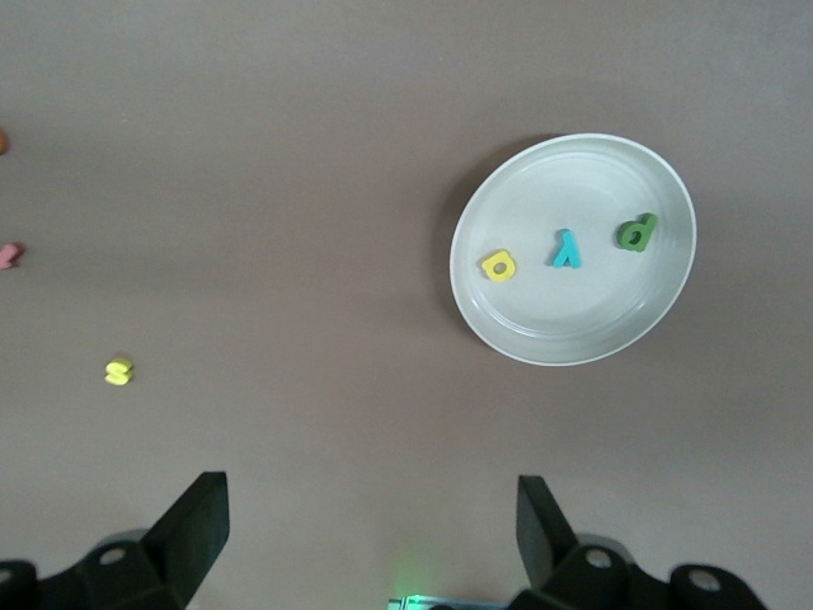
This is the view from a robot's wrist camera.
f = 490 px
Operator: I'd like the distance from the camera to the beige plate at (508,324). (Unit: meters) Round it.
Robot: 0.44 m
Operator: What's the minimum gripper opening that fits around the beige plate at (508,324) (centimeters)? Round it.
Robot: 20 cm
